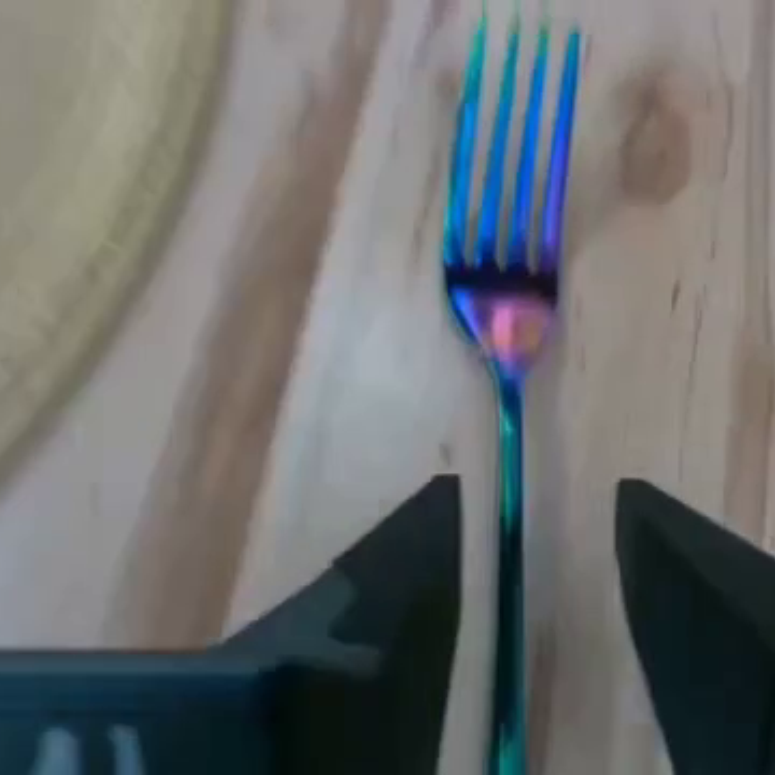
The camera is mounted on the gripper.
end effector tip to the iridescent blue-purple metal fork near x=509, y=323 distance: 4 cm
